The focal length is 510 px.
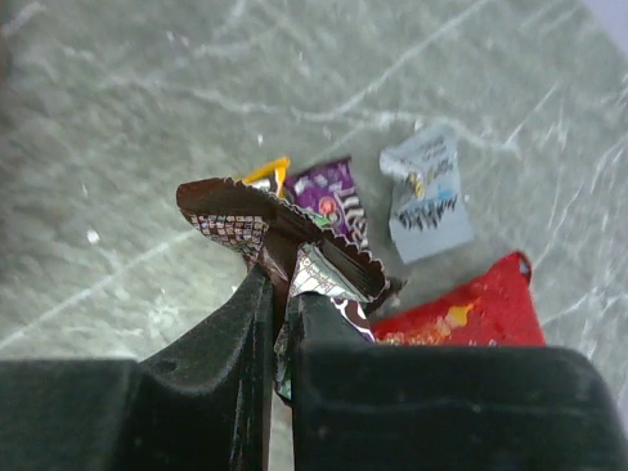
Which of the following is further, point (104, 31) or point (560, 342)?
point (560, 342)

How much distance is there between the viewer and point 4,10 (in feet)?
0.972

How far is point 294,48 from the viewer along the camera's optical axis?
14.83 inches

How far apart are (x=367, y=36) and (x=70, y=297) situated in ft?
0.964

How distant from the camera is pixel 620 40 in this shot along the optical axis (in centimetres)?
53.7

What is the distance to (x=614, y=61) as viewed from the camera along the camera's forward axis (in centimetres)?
53.7

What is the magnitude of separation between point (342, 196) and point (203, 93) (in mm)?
120

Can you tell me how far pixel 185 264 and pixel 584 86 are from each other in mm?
441

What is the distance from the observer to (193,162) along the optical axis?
0.341 metres

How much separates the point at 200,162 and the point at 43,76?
10.9cm

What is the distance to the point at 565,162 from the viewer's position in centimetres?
49.5

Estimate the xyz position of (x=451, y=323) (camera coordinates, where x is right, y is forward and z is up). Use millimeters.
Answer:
(99, 372, -64)

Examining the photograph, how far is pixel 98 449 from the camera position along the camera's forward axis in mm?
31

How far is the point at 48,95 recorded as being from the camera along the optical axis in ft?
0.999

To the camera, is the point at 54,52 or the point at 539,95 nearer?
the point at 54,52

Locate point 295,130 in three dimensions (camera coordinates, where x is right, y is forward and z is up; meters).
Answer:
(-0.014, 0.374, 0.078)

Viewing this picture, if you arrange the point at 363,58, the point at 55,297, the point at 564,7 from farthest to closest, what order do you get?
the point at 564,7, the point at 363,58, the point at 55,297

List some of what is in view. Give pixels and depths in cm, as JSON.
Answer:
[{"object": "purple packet", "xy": [331, 194], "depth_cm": 35.6}, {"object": "grey-white wrapper", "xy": [427, 194], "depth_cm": 39.7}, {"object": "dark brown crinkly bar wrapper", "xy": [224, 215], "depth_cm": 13.3}]
